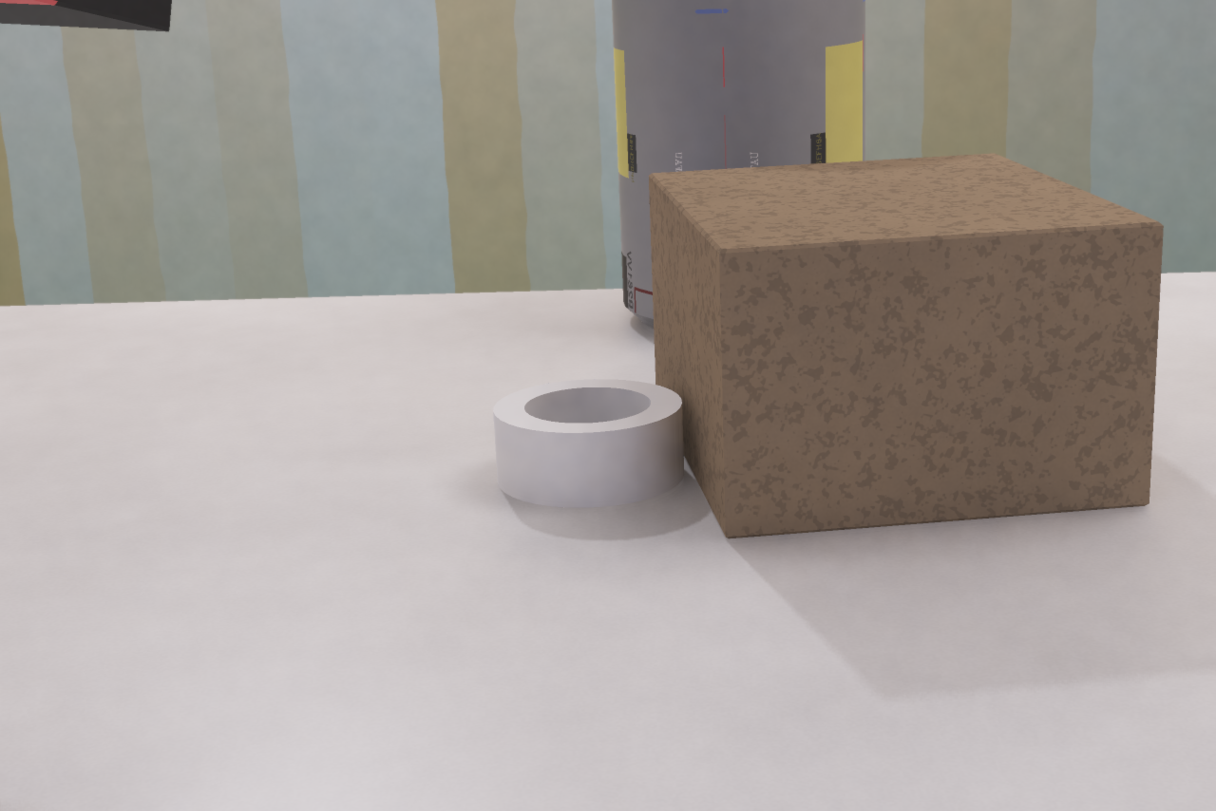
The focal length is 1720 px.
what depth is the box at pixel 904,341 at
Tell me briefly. Maybe 38.3 cm.
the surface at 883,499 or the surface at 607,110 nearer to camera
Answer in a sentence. It looks like the surface at 883,499 is nearer.
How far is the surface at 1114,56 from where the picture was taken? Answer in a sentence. That's 339.3 cm.
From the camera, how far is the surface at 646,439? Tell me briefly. About 41.6 cm from the camera.
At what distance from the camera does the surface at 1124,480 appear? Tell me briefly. Depth: 39.9 cm.
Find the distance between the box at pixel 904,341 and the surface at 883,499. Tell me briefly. Somewhere around 3.7 cm.
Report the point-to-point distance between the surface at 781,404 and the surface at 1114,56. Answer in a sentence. I get 323.2 cm.
